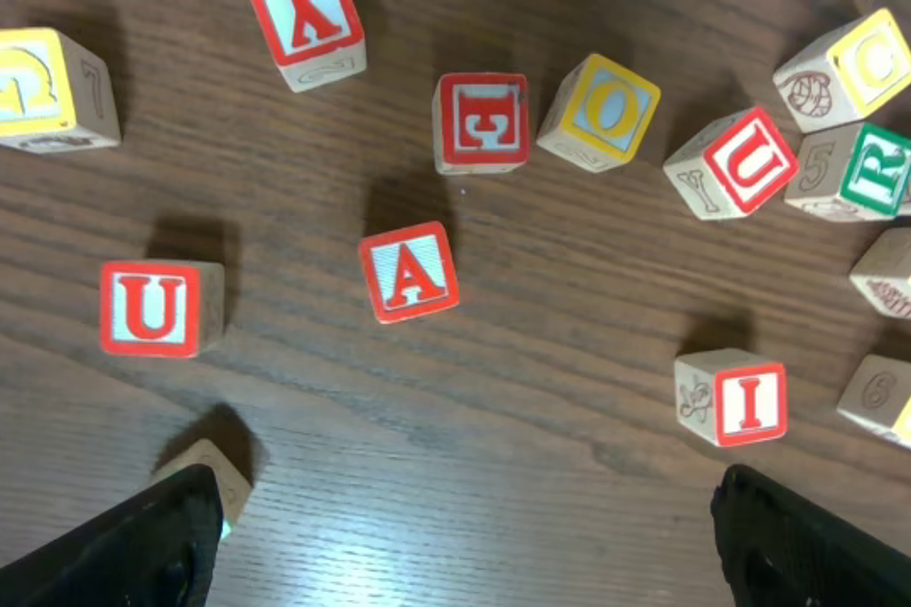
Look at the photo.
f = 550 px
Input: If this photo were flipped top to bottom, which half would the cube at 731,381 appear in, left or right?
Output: right
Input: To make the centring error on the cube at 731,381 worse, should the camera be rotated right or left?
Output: left
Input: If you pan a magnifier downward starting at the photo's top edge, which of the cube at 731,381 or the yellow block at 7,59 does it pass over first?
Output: the yellow block
